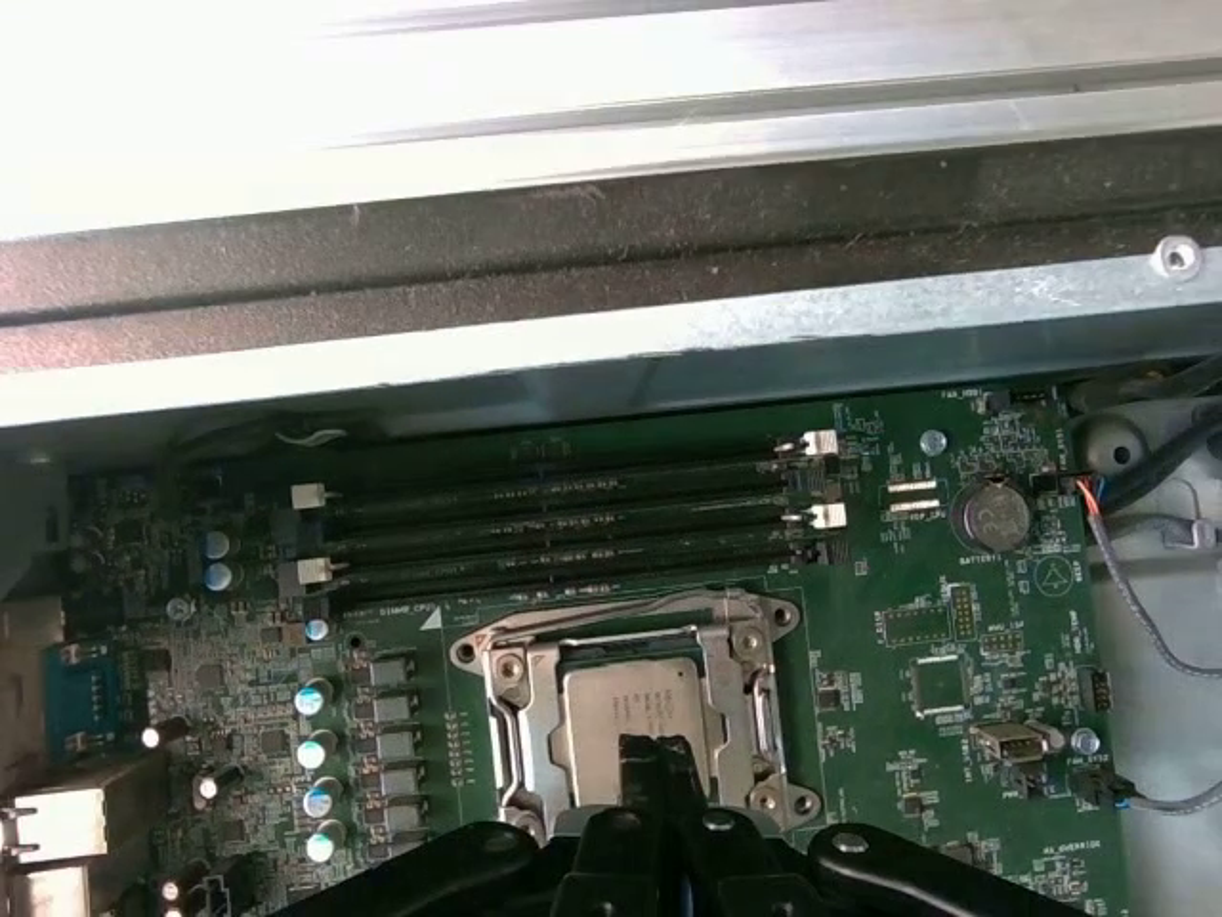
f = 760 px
For a grab at the centre of this view, which way would the grab be too far relative to the coin battery at (993,512), left or right?
left
If you numbered the cpu at (629,705) and the coin battery at (993,512) from right to left, which would get number 1: the coin battery at (993,512) or the cpu at (629,705)?
the coin battery
